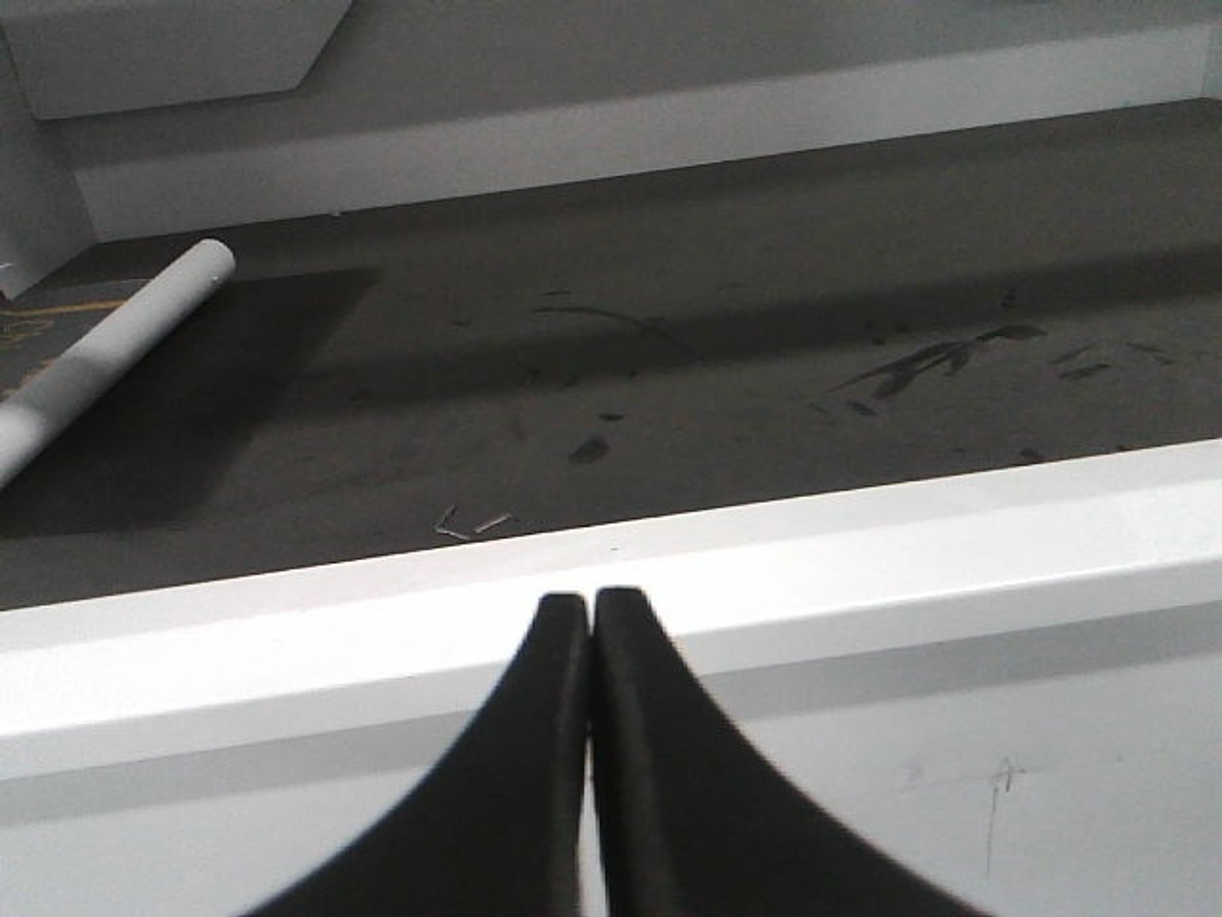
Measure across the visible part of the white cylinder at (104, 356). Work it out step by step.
True span ≈ 3.3 cm
Endpoints: (84, 335), (122, 375)
Span in the image = sqrt((122 - 84)^2 + (375 - 335)^2) = 55 px
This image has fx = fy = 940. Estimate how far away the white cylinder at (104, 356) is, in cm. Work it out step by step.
Depth = focal length * true span / span in the image = 940 * 3.3 / 55 = 56.4 cm
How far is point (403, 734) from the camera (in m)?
0.320
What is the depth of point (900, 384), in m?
0.479
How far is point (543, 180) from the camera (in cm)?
101.2
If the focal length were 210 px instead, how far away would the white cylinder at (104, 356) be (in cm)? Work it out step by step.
Depth = focal length * true span / span in the image = 210 * 3.3 / 55 = 12.6 cm
